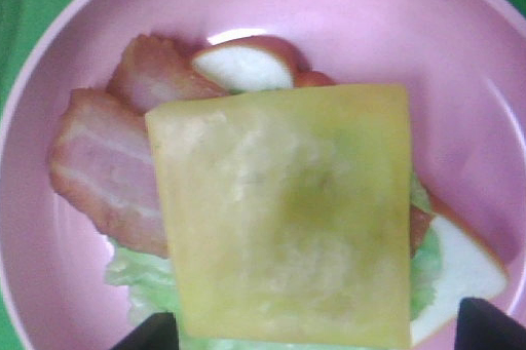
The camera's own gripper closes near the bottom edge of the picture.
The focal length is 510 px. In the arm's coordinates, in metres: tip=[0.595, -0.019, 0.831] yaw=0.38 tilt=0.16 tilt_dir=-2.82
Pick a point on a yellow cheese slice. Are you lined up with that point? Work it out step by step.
Yellow cheese slice: at (282, 214)
Going straight down, the gripper lands at: (325, 262)
Offset right in the picture ≈ -0.015 m
Offset up in the picture ≈ 0.014 m
Picture right, in the arm's axes = (cos(yaw), sin(yaw)) = (cos(0.38), sin(0.38)) = (0.929, 0.371)
Picture up, in the arm's axes = (-sin(yaw), cos(yaw)) = (-0.371, 0.929)
Move = offset right * picture right + offset up * picture up = -0.015 * (0.929, 0.371) + 0.014 * (-0.371, 0.929) = (-0.019, 0.007) m
New position = tip + move = (0.595, -0.019) + (-0.019, 0.007) = (0.576, -0.012) m
Length of the move = sqrt((-0.019)^2 + 0.007^2) = 0.02025 m
Lined up (within 0.02 m)? 0.02025 >= 0.02, so no
